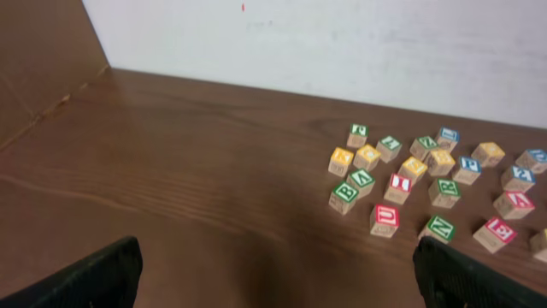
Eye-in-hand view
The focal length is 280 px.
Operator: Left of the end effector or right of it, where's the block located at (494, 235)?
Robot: Right
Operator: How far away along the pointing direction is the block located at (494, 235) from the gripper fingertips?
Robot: 8.0 inches
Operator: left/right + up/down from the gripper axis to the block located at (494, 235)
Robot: Right 11.2 inches; down 7.0 inches
